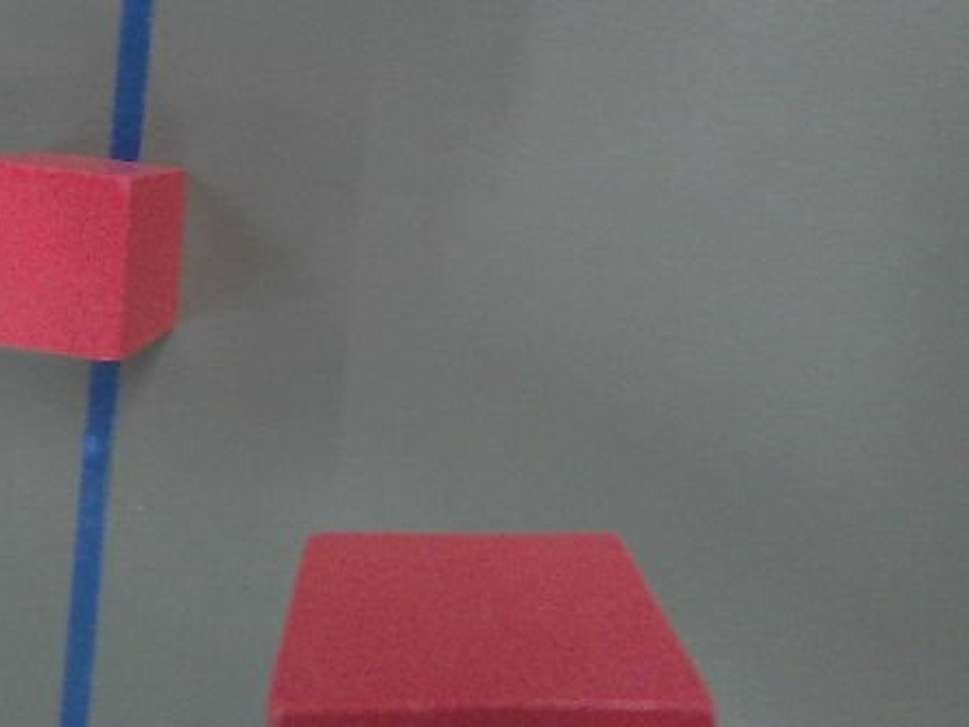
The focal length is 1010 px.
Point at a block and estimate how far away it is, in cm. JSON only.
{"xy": [452, 660], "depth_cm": 12.3}
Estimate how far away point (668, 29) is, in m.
0.287
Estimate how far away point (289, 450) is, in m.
0.322
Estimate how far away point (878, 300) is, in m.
0.292
